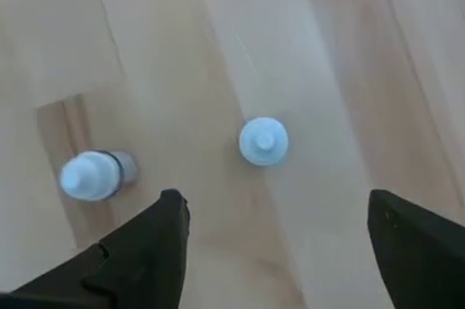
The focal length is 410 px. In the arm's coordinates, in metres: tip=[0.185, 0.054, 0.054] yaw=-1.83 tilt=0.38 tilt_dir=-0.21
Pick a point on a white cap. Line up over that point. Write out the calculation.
White cap: pixel (262, 138)
Going straight down, the gripper lands at: (266, 179)
Gap right in the image ≈ -0.004 m
Gap up in the image ≈ 0.018 m
Image right, in the arm's axes = (cos(yaw), sin(yaw)) = (cos(-1.83), sin(-1.83)) = (-0.256, -0.967)
Image up, in the arm's axes = (-sin(yaw), cos(yaw)) = (0.967, -0.256)
Move = gap right × image right + gap up × image up = -0.004 × (-0.256, -0.967) + 0.018 × (0.967, -0.256) = (0.018, -0.001) m
New position = tip + move = (0.185, 0.054) + (0.018, -0.001) = (0.203, 0.053) m
Distance to move = √(0.018² + (-0.001)²) = 0.018 m
Lined up already (within 0.02 m)? 0.018 < 0.02, so yes
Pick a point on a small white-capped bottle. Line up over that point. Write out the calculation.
Small white-capped bottle: pixel (100, 170)
Going straight down, the gripper lands at: (266, 179)
Gap right in the image ≈ -0.060 m
Gap up in the image ≈ 0.006 m
Image right, in the arm's axes = (cos(yaw), sin(yaw)) = (cos(-1.83), sin(-1.83)) = (-0.256, -0.967)
Image up, in the arm's axes = (-sin(yaw), cos(yaw)) = (0.967, -0.256)
Move = gap right × image right + gap up × image up = -0.060 × (-0.256, -0.967) + 0.006 × (0.967, -0.256) = (0.021, 0.056) m
New position = tip + move = (0.185, 0.054) + (0.021, 0.056) = (0.206, 0.110) m
Distance to move = √(0.021² + 0.056²) = 0.060 m
Lined up already (within 0.02 m)? 0.060 ≥ 0.02, so no
